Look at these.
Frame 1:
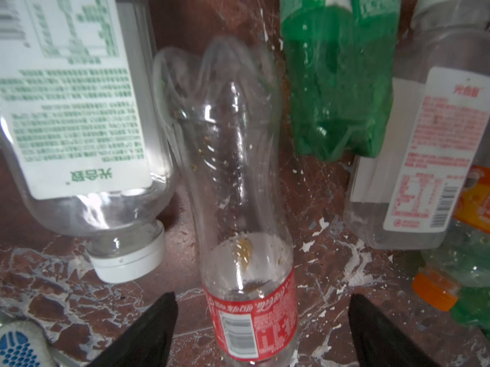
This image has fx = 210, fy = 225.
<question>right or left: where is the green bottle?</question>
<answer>right</answer>
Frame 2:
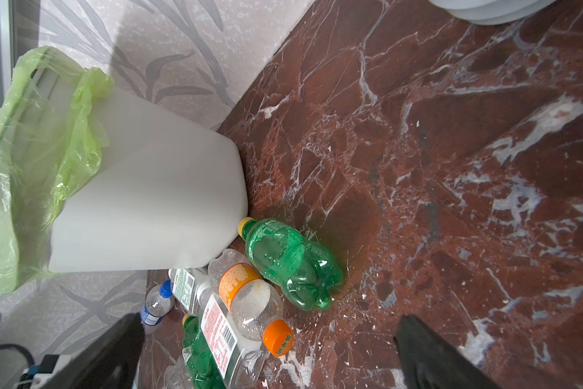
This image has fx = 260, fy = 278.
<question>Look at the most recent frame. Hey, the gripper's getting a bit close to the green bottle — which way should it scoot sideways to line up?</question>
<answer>left</answer>
